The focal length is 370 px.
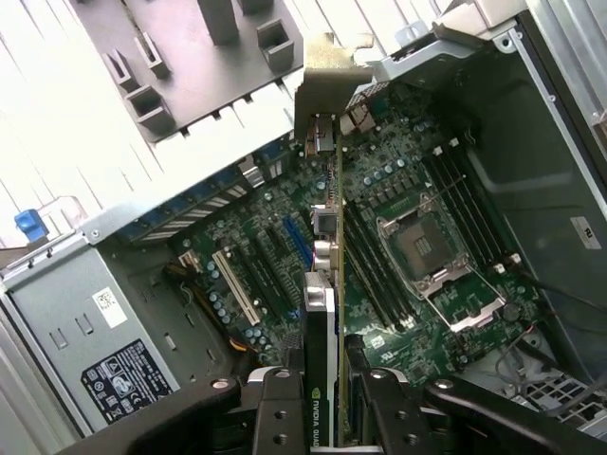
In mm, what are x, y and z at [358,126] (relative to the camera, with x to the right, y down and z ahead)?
(57, -107, 377)

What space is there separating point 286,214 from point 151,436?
1.083 feet

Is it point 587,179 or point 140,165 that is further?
point 140,165

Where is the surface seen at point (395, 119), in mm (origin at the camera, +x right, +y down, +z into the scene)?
(102, -123, 406)

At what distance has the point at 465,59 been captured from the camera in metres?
0.28

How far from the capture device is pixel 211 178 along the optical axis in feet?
0.93

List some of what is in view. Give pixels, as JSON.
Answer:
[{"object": "gpu", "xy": [334, 247]}]

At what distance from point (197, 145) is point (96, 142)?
114 millimetres

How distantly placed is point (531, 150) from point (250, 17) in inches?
12.61

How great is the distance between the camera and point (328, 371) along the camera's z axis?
0.13 metres

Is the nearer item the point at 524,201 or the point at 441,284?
the point at 524,201

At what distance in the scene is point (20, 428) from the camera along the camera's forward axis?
420 mm

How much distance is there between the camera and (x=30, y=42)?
0.41 meters

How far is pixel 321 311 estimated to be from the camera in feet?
0.44

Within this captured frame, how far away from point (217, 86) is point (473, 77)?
26.2cm

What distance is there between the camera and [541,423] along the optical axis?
0.272 ft

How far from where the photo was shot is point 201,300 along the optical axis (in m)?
0.39

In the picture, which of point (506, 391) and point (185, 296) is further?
point (506, 391)
